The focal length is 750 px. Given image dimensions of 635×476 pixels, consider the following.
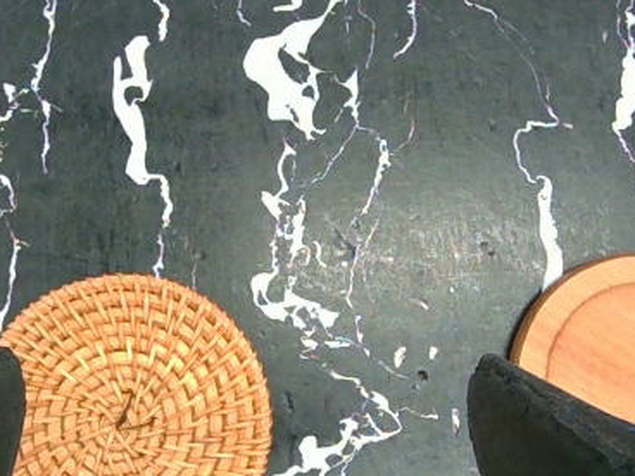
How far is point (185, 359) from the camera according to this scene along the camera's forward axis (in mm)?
239

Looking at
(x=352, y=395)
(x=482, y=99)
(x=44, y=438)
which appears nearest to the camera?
(x=44, y=438)

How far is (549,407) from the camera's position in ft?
0.371

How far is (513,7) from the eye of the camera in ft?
0.913

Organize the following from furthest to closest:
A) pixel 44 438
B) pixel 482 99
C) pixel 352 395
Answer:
1. pixel 482 99
2. pixel 352 395
3. pixel 44 438

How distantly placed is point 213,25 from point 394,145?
76mm

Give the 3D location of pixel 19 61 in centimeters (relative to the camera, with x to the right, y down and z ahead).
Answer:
(-10.2, -6.1, 25.2)

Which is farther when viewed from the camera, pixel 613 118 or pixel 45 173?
pixel 613 118

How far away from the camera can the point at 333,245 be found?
10.10 inches

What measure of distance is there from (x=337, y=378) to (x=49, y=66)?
14.5 cm

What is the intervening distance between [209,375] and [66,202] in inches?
2.98

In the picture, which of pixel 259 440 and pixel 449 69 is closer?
pixel 259 440

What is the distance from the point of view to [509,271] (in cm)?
26.3

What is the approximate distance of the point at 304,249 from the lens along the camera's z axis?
0.837ft

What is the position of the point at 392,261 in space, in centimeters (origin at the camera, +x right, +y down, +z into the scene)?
(2.5, 0.8, 25.9)

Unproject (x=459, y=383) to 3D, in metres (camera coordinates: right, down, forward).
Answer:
(0.048, 0.050, 0.255)

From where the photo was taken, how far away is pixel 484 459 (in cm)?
14.2

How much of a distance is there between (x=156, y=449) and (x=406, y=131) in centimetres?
13.7

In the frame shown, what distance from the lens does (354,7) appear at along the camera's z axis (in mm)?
270

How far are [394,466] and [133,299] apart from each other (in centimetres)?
10.3

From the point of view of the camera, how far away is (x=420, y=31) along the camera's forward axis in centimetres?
27.2

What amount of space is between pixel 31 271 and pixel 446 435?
0.149 metres

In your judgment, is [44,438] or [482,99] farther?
[482,99]
